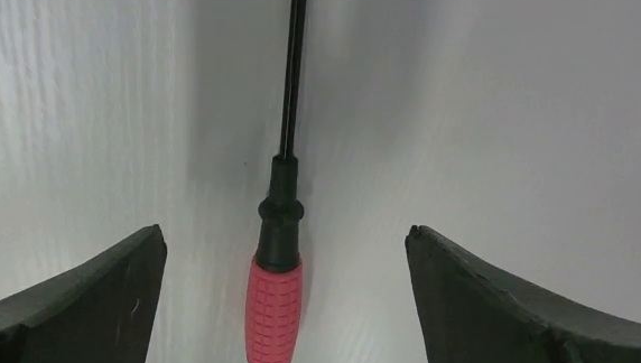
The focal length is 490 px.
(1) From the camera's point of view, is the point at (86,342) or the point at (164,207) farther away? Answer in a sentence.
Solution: Between the point at (86,342) and the point at (164,207), the one that lies farther from the camera is the point at (164,207).
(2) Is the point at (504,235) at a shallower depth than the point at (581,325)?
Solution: No.
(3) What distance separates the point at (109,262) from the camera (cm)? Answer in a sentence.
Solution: Seen from the camera, the point at (109,262) lies at a depth of 10.6 centimetres.
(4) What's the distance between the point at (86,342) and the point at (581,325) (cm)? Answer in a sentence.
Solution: The point at (86,342) and the point at (581,325) are 8.6 centimetres apart.
